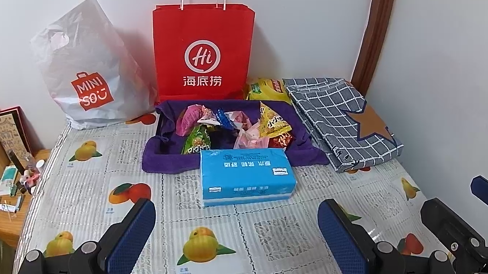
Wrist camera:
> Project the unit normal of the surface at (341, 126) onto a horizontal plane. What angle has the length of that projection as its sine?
6°.
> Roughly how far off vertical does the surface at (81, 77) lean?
17°.
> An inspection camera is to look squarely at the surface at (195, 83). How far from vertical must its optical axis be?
90°.
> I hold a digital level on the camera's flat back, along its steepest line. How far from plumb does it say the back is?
38°.
